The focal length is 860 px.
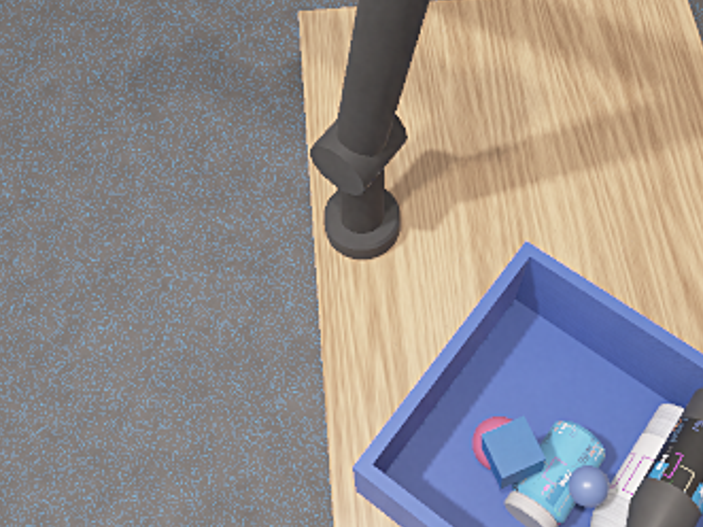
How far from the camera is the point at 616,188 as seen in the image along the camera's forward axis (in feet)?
3.526

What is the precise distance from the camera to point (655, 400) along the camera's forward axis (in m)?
0.956

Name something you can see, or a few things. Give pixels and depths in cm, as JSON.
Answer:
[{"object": "bottle", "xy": [676, 489], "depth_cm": 79.0}, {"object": "block", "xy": [512, 451], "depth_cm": 83.4}, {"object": "jar", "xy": [549, 485], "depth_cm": 86.1}]

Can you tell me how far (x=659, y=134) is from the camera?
1.106m

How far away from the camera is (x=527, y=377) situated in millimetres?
972

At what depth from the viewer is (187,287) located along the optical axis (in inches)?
69.98

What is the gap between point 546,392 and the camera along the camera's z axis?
0.964 meters
